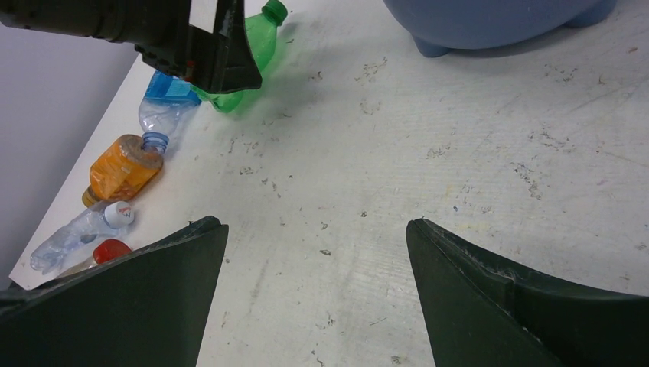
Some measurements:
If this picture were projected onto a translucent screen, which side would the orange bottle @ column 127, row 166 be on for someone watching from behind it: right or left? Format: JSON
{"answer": "right"}
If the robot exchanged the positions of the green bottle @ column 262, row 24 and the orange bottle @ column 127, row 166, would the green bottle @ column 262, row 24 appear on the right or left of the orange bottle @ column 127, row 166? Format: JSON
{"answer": "left"}
